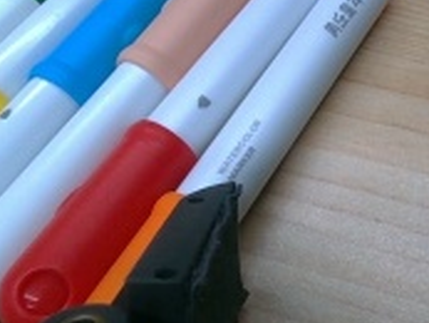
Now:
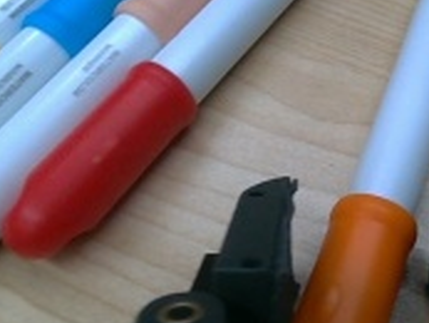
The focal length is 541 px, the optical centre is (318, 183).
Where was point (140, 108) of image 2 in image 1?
moved
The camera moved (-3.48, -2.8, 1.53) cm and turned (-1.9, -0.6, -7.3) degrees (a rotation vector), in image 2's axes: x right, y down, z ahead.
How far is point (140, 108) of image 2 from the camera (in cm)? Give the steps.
Match in image 1: it moved, so can't triangulate
Depth ≈ 11.5 cm
